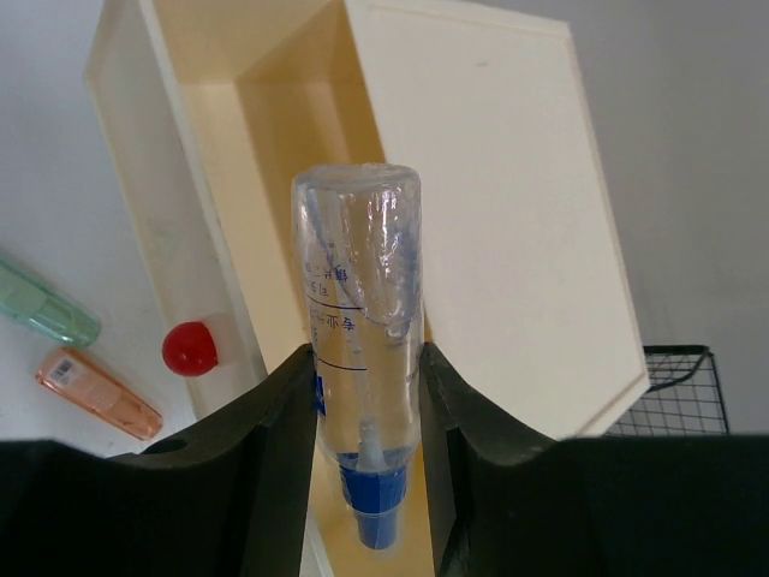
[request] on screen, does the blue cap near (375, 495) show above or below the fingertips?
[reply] below
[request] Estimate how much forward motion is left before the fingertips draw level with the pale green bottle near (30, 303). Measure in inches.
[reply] 3.9
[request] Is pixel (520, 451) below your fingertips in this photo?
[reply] yes
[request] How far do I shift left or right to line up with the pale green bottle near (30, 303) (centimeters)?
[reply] left by 21.1
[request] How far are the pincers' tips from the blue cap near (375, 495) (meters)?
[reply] 0.042
